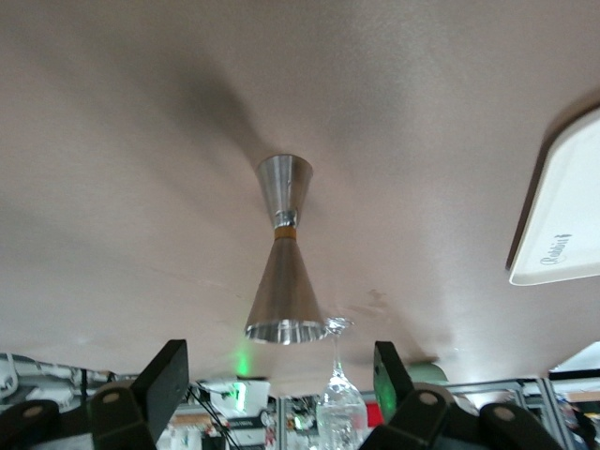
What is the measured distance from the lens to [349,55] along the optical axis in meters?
0.182

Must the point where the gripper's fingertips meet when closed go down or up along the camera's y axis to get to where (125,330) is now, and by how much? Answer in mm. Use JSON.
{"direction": "down", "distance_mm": 107}

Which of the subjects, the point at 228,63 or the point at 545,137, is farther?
the point at 545,137

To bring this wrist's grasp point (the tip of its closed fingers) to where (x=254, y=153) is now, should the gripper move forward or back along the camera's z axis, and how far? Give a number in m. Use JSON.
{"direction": "forward", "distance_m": 0.077}

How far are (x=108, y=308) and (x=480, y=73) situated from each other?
0.518m

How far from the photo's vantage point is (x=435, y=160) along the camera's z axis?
25.7 cm

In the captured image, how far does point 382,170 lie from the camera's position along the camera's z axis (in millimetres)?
264

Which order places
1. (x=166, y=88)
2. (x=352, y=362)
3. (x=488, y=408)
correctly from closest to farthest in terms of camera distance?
(x=488, y=408)
(x=166, y=88)
(x=352, y=362)

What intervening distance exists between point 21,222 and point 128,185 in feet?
0.390

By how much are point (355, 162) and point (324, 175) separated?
0.025 m

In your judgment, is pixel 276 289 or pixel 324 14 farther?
pixel 276 289

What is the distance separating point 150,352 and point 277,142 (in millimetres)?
693

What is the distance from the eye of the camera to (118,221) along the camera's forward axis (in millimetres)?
308

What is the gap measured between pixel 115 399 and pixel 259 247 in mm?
258

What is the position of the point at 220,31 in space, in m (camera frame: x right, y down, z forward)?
(-0.038, -0.092, 0.168)

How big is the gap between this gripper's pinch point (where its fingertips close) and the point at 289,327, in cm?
4.0

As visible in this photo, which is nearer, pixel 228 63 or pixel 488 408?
pixel 488 408

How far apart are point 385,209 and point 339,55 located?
0.156 meters

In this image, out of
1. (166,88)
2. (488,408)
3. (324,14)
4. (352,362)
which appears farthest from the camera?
(352,362)

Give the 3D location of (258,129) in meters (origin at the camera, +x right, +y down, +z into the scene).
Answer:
(-0.027, -0.061, 0.224)

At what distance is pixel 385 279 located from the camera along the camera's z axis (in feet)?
1.490

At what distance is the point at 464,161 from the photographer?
25.9 centimetres

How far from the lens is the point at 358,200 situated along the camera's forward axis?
0.296 meters

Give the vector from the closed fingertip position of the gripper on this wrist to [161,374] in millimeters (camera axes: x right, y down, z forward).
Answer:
(-39, -12, -39)

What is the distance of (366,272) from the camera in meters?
0.429

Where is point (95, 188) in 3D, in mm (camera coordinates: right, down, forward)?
(-154, -30, 267)

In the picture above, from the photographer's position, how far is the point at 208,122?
0.708 feet
